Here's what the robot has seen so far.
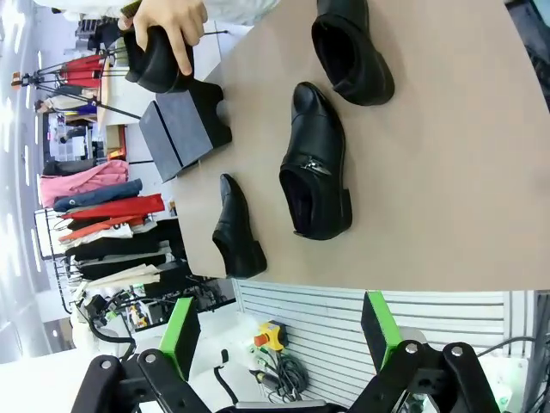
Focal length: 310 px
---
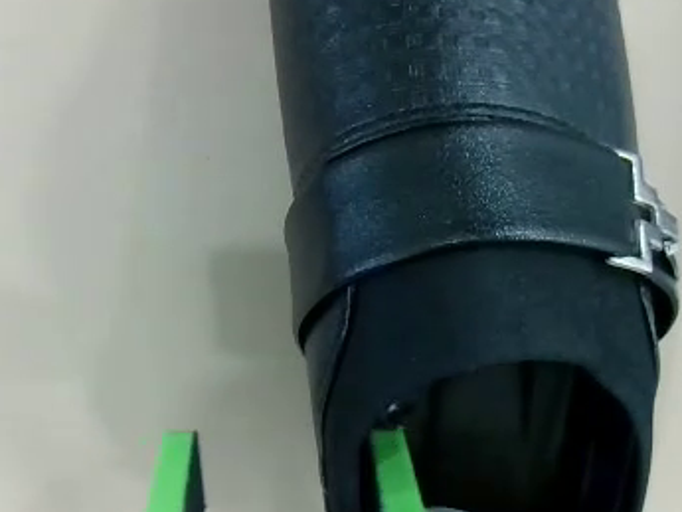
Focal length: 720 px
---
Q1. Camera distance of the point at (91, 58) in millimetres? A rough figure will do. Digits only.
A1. 183

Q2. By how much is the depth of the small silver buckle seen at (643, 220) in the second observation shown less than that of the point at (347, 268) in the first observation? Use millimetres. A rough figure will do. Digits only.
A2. 422

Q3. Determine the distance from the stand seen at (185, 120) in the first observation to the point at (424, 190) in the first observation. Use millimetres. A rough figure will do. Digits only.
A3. 635

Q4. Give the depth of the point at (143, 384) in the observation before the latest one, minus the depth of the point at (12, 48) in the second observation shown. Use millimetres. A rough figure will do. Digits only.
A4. -97

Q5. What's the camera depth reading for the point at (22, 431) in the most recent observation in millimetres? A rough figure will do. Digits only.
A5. 219

